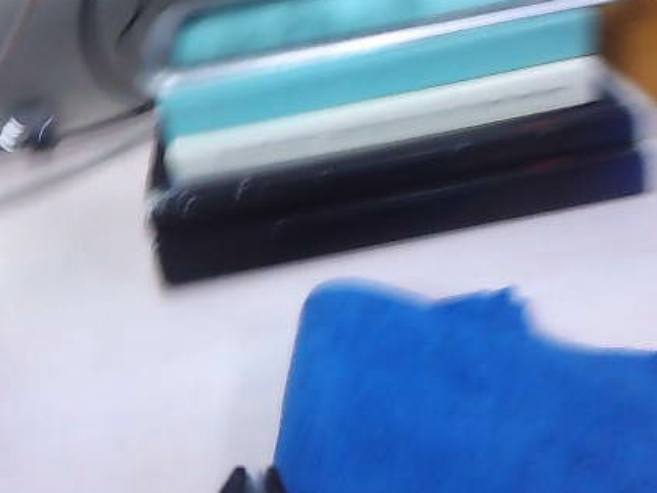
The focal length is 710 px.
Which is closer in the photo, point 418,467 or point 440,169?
point 418,467

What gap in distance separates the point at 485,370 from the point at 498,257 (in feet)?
0.334

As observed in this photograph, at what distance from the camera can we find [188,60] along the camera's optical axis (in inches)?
16.95

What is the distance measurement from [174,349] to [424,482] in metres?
0.165

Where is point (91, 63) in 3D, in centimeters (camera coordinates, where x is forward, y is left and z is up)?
(61.1, 20.7, 16.0)

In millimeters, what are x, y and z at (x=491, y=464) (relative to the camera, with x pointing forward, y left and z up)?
(270, -60, -80)

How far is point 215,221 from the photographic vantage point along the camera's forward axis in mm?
406

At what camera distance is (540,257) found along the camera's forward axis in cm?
39.0

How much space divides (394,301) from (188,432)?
0.112 metres

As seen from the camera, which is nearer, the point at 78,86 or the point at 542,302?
the point at 542,302

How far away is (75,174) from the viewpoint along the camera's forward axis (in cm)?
56.0

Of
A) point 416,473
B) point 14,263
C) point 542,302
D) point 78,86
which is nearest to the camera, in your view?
point 416,473

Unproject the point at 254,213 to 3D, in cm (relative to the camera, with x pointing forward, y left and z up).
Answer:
(40.7, 4.3, 1.9)

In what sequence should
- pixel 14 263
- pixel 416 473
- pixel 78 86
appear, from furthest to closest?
1. pixel 78 86
2. pixel 14 263
3. pixel 416 473

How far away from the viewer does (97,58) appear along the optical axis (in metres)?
0.608

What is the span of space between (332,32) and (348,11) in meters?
0.035

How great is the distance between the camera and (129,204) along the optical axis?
0.509 m

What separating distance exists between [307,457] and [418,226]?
0.581ft

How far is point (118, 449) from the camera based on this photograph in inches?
13.04

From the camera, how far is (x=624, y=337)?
33.6 centimetres

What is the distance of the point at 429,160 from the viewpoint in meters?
0.404

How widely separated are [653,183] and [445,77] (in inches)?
5.36
